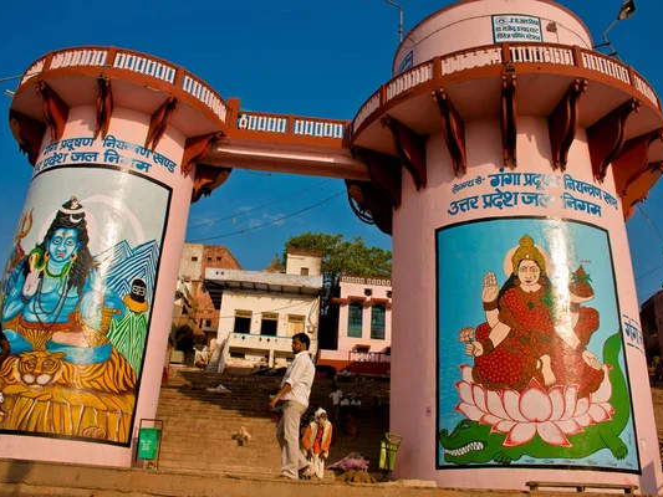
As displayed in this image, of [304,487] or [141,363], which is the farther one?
[141,363]

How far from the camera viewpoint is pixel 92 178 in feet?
49.0

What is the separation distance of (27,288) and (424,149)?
10.0 meters

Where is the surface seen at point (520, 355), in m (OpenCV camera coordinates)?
(3.77, 2.15, 12.60)

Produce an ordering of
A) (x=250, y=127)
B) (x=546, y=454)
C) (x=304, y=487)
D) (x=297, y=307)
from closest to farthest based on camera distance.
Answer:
(x=304, y=487), (x=546, y=454), (x=250, y=127), (x=297, y=307)

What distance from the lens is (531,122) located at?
15.0m

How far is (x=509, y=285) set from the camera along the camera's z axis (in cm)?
1324

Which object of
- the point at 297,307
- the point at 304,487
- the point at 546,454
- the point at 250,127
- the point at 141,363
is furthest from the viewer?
the point at 297,307

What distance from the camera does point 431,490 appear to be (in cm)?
683

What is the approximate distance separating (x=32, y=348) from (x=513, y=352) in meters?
9.95

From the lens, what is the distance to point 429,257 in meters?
14.6

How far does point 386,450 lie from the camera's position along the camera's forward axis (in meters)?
12.1

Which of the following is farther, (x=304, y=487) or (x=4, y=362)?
(x=4, y=362)

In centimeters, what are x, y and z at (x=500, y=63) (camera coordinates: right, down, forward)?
(380, -415, 1416)

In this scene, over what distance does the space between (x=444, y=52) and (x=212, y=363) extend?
23.4 m

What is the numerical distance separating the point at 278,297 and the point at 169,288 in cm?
2130

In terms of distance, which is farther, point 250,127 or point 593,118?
point 250,127

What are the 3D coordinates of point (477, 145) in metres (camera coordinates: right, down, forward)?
(3.49, -2.46, 15.11)

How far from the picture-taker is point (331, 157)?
1781cm

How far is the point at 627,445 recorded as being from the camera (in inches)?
478

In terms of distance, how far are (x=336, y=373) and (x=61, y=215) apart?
66.3ft

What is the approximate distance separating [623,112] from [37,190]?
14.0 metres

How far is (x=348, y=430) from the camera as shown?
17.2m
